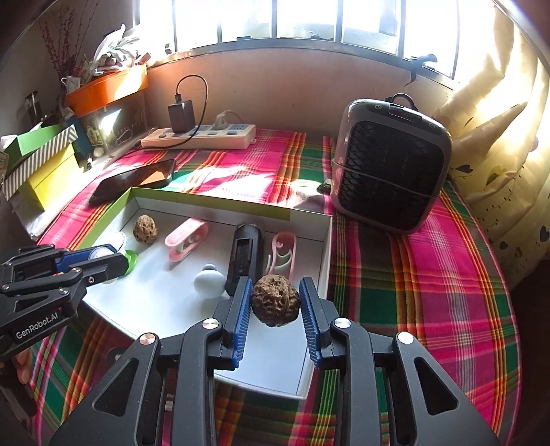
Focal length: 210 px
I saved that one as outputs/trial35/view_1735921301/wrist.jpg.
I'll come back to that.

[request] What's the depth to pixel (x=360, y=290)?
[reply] 0.170 metres
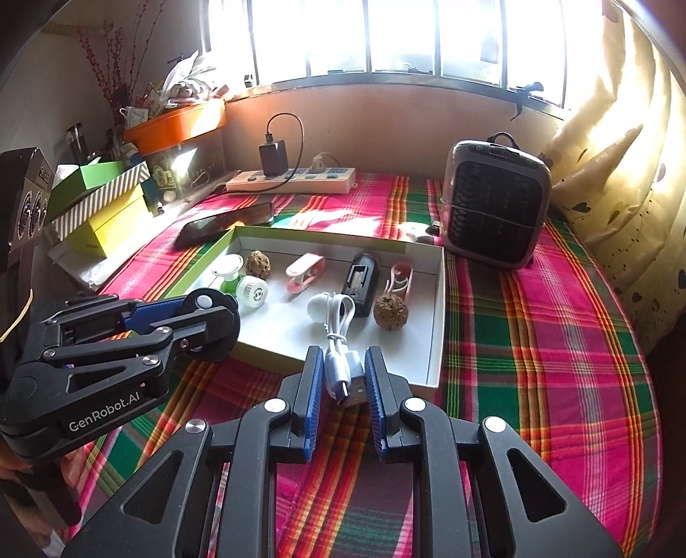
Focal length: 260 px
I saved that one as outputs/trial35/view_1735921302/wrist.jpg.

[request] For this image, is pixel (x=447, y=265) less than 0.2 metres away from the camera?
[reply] No
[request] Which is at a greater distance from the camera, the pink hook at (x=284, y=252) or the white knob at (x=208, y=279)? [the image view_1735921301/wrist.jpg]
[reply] The pink hook
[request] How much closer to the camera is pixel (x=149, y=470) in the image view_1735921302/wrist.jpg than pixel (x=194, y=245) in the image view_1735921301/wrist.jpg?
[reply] 0.151 metres
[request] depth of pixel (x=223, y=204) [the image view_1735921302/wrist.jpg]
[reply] 0.453 metres
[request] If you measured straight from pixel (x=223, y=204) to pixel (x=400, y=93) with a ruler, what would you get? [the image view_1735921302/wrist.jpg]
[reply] 0.412 metres
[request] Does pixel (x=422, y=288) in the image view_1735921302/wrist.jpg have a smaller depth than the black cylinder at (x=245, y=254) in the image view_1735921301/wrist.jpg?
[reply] No
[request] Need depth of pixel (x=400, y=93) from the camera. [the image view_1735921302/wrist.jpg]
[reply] 0.408 metres
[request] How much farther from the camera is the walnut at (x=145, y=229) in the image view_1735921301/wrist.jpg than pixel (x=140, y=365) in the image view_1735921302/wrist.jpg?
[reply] 0.110 metres
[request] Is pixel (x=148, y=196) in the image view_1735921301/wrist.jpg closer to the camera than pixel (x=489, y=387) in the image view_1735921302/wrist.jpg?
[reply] No
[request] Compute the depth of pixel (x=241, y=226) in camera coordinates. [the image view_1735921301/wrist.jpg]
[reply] 0.187 metres
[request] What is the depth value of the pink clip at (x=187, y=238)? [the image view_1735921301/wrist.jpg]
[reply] 0.189 metres
